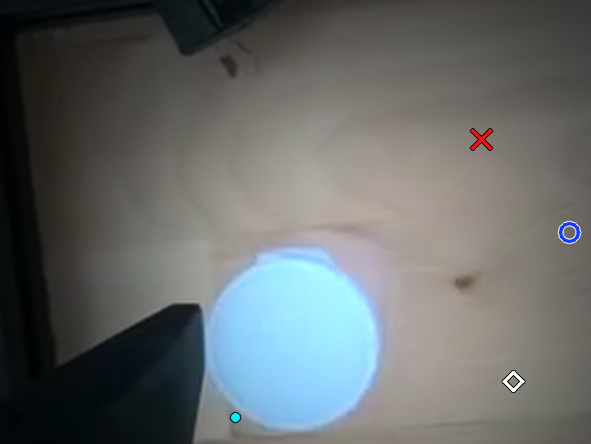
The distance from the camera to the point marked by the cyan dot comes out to 0.18 m.
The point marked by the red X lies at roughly 0.17 m from the camera.
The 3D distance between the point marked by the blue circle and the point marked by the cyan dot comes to 0.09 m.
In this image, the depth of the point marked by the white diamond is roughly 0.17 m.
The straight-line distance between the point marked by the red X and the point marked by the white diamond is 0.05 m.
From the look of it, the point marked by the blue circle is 0.17 m from the camera.
